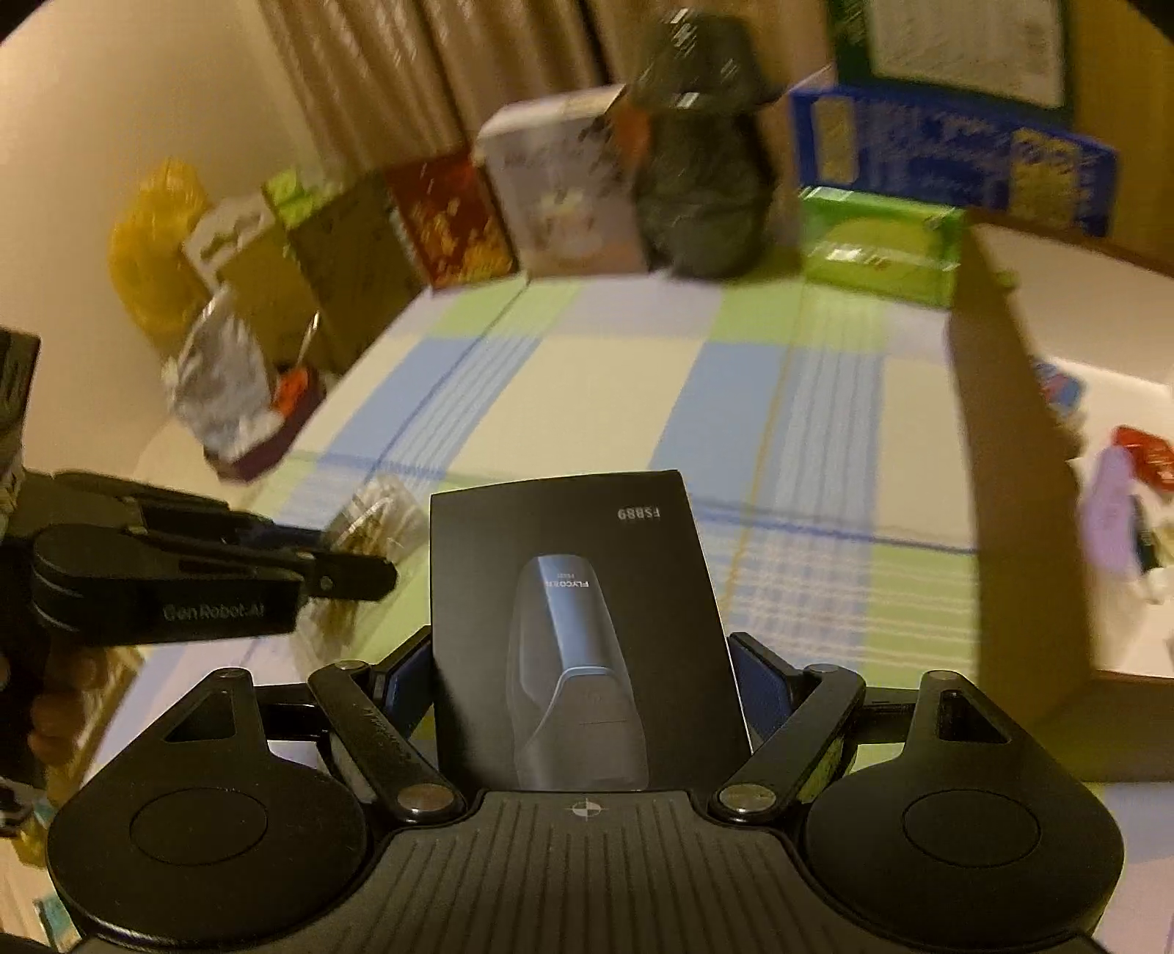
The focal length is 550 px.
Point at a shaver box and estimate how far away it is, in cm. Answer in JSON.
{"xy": [585, 671], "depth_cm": 12.0}
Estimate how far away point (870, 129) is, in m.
0.309
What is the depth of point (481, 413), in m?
0.432
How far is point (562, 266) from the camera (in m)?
0.534
